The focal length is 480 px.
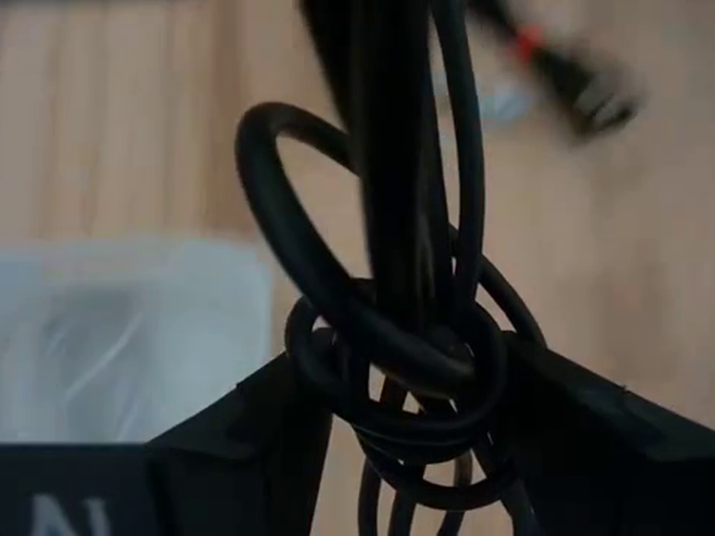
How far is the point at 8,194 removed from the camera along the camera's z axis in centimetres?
26.6

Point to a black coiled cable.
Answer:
[398, 350]

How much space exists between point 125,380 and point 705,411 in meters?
0.38

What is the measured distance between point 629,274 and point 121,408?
0.34 metres

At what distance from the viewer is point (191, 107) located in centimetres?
29.9

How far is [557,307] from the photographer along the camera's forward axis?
324 millimetres

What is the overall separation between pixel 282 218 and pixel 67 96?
0.28 meters

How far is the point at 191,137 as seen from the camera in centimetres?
29.5

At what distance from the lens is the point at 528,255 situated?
1.076 ft

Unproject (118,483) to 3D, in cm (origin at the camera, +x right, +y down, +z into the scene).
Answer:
(-1.7, 1.5, 3.4)

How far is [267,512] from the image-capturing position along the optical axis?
60 mm

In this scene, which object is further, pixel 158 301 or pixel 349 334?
pixel 158 301

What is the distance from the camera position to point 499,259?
0.32 m

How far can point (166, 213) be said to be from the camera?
282 mm

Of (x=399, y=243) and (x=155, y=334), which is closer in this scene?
(x=399, y=243)

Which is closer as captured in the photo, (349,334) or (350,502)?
(349,334)

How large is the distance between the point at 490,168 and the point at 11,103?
294 mm

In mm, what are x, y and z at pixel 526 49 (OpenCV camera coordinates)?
(130, -168, 365)
